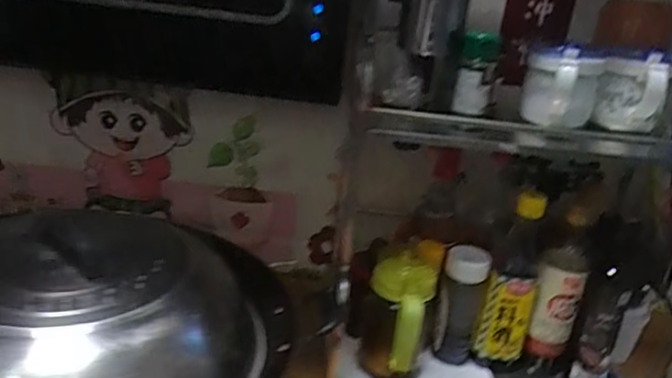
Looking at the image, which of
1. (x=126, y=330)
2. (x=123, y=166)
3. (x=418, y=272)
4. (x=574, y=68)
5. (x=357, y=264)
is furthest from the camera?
(x=123, y=166)

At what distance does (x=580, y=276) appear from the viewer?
701 mm

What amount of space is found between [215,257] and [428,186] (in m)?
0.317

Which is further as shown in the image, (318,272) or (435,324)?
(318,272)

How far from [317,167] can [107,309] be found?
1.390 feet

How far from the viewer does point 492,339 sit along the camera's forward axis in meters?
0.738

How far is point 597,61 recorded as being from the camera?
2.071ft

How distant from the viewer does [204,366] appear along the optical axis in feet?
1.850

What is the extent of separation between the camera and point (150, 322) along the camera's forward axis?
0.474 m

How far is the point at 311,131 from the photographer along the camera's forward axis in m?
0.788

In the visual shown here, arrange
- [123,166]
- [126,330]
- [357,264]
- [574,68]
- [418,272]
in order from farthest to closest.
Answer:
1. [123,166]
2. [357,264]
3. [418,272]
4. [574,68]
5. [126,330]

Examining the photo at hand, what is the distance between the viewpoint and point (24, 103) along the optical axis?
73.7 centimetres

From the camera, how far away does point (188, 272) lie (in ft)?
1.929

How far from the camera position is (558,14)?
29.56 inches

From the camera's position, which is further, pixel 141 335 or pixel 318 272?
pixel 318 272

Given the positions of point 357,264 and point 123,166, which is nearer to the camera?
point 357,264

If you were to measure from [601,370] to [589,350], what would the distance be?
31 mm

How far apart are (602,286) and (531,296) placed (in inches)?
3.36

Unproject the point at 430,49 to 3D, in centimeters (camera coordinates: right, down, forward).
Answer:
(10.9, -16.2, 64.9)

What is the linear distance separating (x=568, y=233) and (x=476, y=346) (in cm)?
19.0

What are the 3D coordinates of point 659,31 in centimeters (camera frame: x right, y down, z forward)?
(42.8, -20.8, 74.2)

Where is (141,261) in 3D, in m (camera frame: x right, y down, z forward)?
(-0.187, 0.069, 0.541)

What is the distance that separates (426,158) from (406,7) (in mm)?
209
